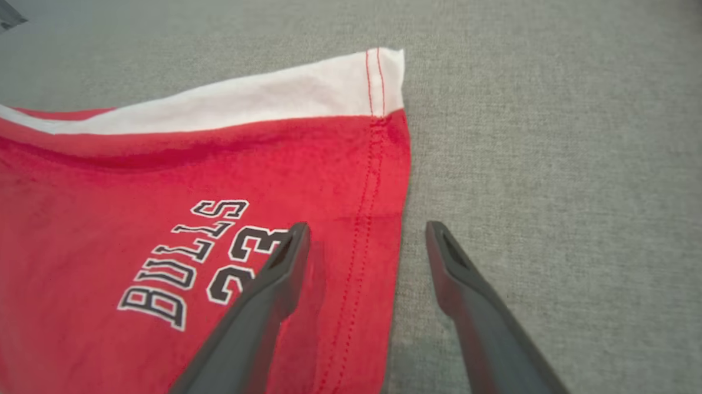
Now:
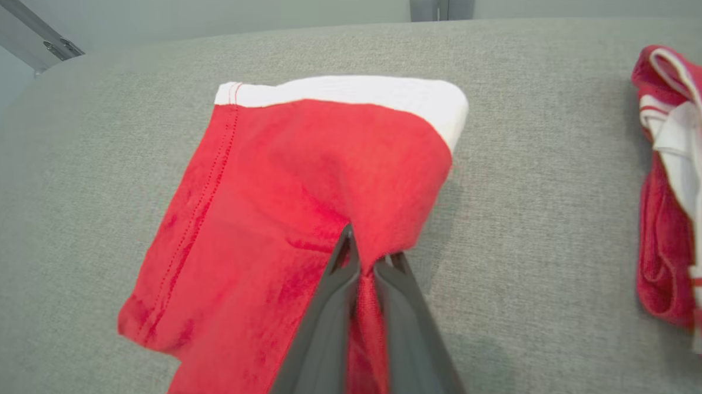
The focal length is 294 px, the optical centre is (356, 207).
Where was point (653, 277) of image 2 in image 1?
out of view
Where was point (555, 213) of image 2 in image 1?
[671, 103]
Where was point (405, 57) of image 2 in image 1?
out of view
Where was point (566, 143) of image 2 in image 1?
[658, 40]
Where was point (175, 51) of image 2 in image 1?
out of view
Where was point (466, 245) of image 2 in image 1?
[578, 141]
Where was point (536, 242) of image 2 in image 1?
[661, 133]
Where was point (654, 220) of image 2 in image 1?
out of view
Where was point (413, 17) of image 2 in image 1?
out of view
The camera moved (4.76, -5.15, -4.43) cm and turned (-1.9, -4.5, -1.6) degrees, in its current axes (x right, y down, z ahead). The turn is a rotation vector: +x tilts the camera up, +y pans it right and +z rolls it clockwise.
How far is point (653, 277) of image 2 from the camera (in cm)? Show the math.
Same point in image 1: out of view, so can't triangulate
Depth ~ 13.2 cm
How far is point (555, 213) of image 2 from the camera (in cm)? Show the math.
Same point in image 1: (671, 103)
Lens distortion: too large to triangulate
Depth ~ 16.0 cm
